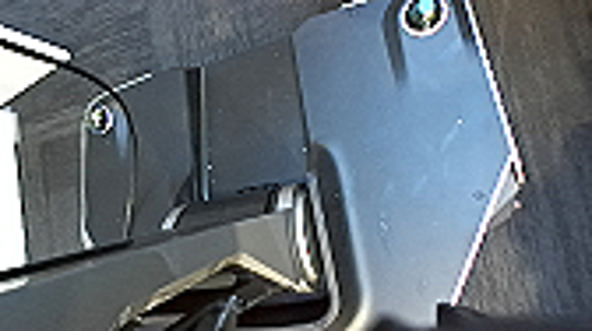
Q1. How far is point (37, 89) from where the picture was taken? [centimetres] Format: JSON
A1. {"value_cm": 96.4}

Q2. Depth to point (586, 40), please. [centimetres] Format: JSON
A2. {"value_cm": 58.1}

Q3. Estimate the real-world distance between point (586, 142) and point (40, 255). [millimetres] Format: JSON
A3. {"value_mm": 1432}

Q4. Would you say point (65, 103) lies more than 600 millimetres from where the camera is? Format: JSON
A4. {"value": true}

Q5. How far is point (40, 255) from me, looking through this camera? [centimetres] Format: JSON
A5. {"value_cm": 95.5}

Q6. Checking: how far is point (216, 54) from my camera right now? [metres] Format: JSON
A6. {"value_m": 0.794}

